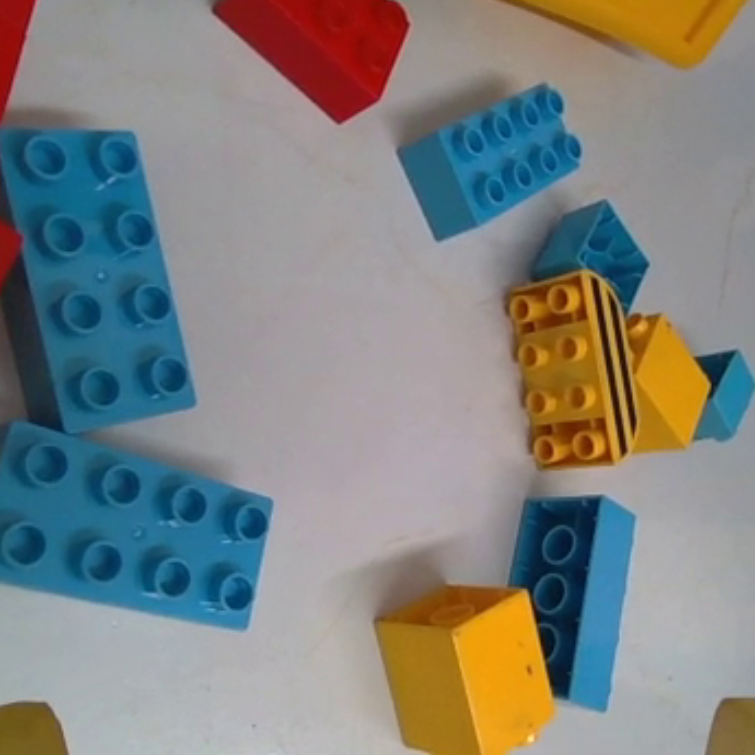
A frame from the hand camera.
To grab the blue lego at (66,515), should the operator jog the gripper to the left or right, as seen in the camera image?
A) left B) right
A
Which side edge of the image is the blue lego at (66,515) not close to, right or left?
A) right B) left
A
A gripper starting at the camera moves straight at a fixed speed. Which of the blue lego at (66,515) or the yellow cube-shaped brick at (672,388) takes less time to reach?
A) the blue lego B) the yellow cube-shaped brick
A
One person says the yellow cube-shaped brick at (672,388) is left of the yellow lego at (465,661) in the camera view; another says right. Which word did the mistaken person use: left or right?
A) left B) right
A
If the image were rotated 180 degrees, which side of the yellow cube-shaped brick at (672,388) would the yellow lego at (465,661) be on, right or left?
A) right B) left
A
